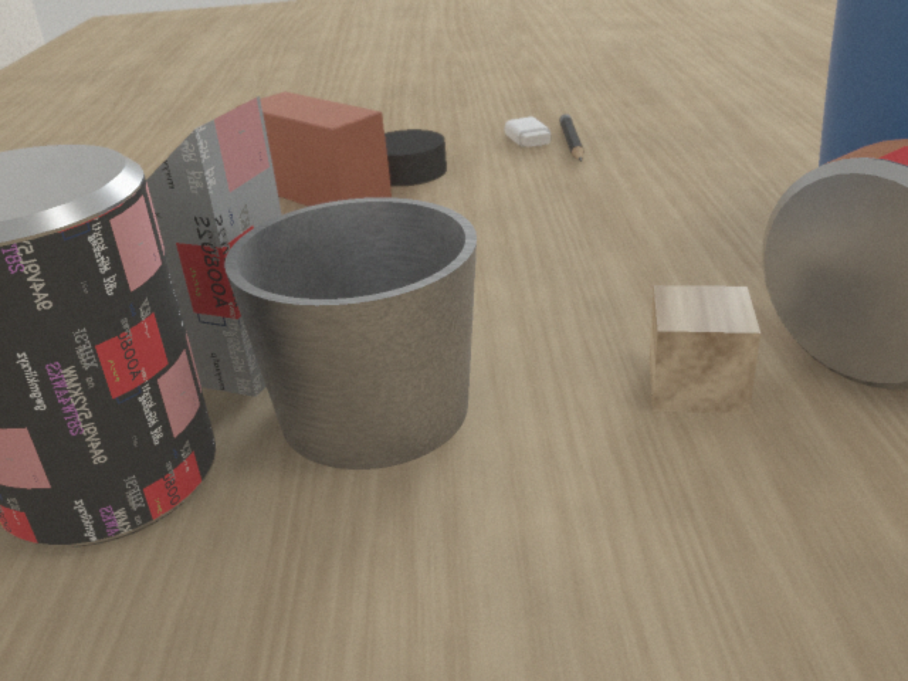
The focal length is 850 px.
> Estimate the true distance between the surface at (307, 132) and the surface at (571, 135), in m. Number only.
0.183
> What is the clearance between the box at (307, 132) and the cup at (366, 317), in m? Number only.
0.151
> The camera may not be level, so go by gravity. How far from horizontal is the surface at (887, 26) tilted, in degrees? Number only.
89
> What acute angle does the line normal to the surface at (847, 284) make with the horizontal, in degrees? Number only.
0
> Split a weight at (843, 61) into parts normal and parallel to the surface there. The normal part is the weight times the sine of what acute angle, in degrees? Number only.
2
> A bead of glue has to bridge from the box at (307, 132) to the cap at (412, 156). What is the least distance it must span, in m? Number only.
0.012
